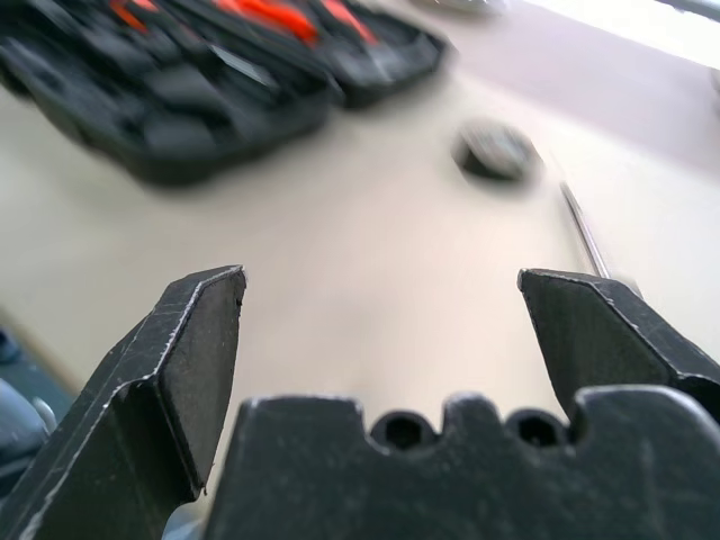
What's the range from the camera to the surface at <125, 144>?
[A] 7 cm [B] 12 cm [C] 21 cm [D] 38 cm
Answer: C
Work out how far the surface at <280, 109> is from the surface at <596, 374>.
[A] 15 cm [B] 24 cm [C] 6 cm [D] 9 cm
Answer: B
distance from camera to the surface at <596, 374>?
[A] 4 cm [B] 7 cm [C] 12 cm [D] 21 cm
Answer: B
